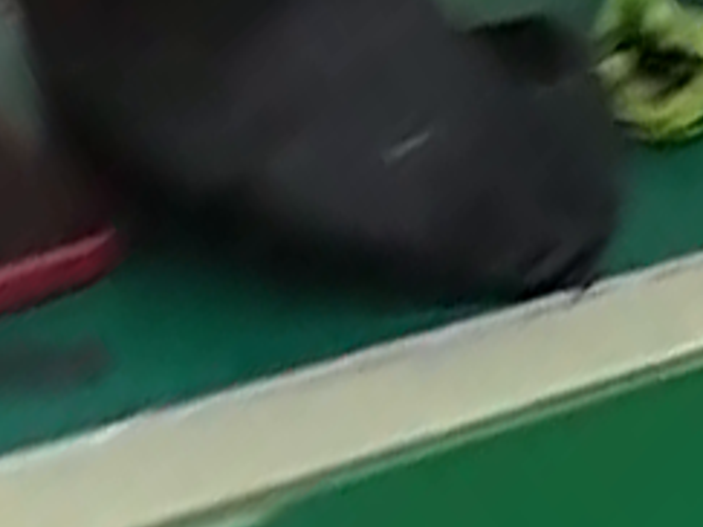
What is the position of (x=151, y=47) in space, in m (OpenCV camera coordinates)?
(-0.066, -0.072, 0.719)

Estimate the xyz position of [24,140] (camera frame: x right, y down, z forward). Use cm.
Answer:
(-11.8, -4.4, 78.3)

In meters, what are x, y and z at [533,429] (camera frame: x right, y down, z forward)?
(0.059, 0.054, 0.676)

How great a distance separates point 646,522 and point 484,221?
115 millimetres

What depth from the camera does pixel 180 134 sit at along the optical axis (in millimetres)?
709

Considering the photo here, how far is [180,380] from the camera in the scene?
2.224 feet

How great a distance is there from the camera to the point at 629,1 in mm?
852

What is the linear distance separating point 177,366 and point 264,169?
0.073 meters

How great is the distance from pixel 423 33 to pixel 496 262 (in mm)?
84

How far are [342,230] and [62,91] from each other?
131 mm

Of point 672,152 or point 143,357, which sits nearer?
point 143,357

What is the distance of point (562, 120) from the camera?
72.6 centimetres

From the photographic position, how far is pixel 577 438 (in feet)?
2.179

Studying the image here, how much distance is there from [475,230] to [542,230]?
0.027 m

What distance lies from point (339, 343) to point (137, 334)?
0.212ft

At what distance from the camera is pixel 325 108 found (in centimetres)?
70.5

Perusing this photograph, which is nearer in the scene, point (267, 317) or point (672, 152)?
point (267, 317)

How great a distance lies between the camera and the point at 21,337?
0.681 meters

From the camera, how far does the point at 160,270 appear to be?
0.696m

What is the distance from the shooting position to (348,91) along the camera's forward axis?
706 mm
